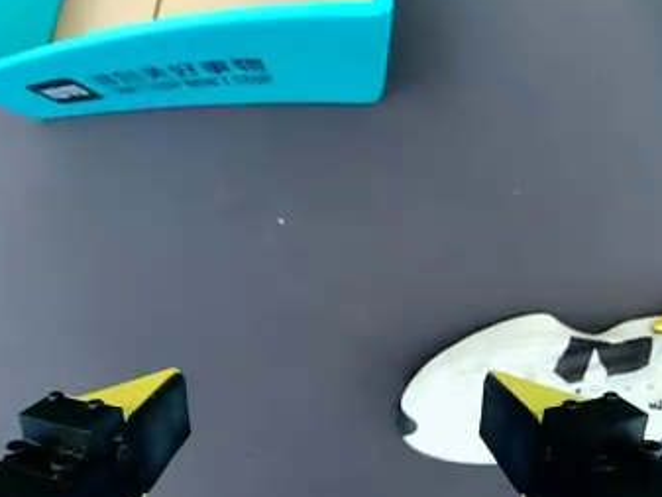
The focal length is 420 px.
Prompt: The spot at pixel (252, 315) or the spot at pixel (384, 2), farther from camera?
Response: spot at pixel (252, 315)

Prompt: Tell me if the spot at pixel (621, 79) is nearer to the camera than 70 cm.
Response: yes

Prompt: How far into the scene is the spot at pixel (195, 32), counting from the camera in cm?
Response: 20

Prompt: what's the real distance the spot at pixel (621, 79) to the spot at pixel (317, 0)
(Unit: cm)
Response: 30

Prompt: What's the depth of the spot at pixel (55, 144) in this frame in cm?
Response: 35

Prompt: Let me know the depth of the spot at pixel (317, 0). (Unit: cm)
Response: 32

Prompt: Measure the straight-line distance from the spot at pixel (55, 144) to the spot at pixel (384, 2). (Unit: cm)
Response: 35

